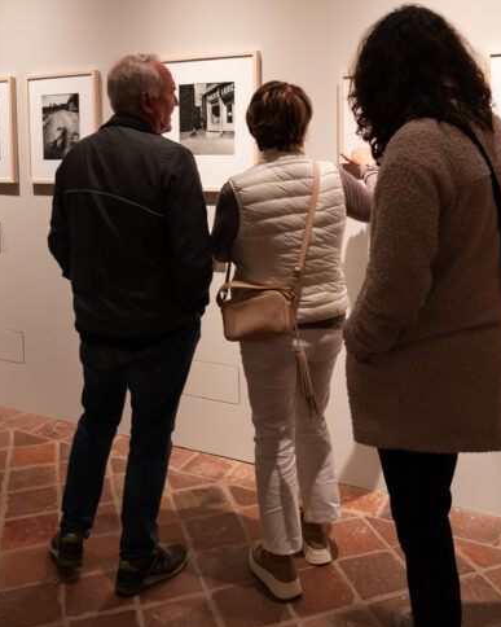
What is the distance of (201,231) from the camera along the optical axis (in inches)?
95.5

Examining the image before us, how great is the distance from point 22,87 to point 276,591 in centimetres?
337

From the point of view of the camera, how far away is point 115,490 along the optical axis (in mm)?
3631

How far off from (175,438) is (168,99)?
7.41 ft

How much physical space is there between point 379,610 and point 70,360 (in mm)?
2633

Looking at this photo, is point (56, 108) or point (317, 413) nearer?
point (317, 413)

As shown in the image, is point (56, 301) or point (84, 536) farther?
point (56, 301)

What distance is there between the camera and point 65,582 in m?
2.83

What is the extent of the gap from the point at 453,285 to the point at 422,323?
118mm

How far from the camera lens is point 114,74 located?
245 centimetres

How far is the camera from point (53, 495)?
3575 millimetres

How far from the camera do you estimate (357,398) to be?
1781 mm

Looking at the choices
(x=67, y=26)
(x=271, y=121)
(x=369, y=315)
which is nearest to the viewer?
(x=369, y=315)

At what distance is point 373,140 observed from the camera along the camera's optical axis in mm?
1912

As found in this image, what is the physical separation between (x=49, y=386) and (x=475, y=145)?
3.67 m

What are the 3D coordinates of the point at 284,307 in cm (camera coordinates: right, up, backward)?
(12, 2, -242)

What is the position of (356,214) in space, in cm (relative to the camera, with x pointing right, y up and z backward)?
(41, 38, -263)

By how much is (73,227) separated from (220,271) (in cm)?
139

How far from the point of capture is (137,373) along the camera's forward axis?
255cm

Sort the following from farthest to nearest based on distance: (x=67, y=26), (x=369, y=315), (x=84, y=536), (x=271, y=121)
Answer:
1. (x=67, y=26)
2. (x=84, y=536)
3. (x=271, y=121)
4. (x=369, y=315)

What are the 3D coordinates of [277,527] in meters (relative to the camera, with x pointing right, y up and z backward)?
(0.11, -0.82, -2.68)

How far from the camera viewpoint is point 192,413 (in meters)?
4.08

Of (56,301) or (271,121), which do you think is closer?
(271,121)
